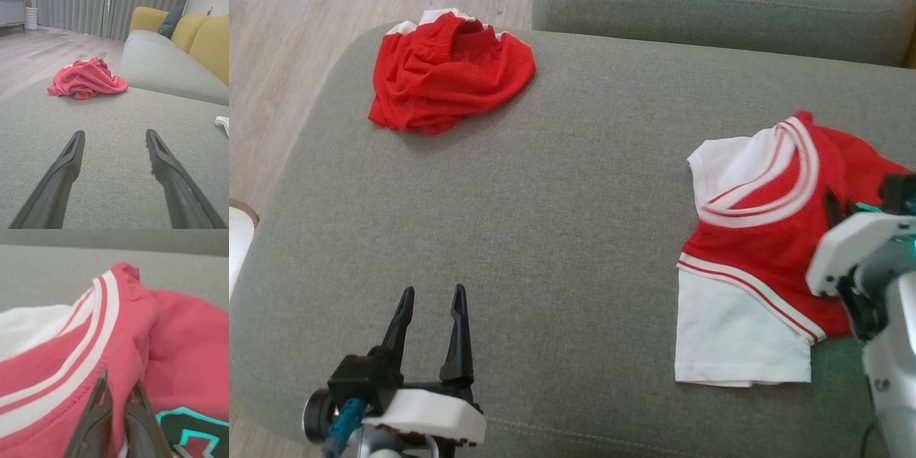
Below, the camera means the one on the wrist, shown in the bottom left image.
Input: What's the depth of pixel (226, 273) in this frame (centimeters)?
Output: 25.7 cm
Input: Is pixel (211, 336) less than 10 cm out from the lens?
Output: no
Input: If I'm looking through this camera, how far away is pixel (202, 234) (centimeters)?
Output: 41.8 cm
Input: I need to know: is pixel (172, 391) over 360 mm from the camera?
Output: no
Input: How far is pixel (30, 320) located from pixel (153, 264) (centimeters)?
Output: 15.8 cm
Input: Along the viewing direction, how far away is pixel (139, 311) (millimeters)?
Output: 132 mm
